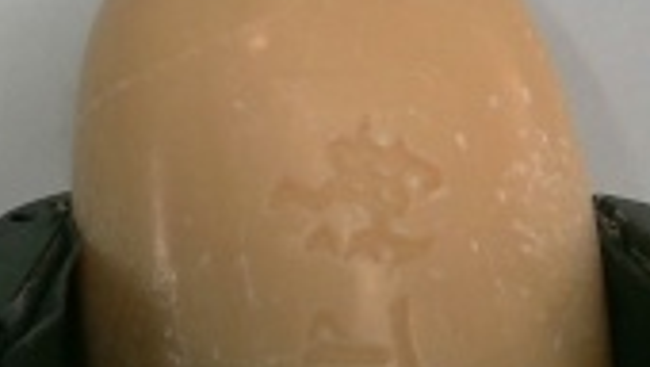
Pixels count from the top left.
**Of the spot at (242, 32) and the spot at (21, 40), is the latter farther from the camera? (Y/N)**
Y

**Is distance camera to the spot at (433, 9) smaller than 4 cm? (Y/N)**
N

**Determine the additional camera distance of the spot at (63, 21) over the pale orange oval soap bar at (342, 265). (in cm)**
5.3 cm

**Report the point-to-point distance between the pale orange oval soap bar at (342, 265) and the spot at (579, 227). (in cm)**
2.6 cm

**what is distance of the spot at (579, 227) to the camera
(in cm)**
7.9 cm

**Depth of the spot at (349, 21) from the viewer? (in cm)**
7.1 cm

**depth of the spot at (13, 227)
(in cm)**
8.3 cm

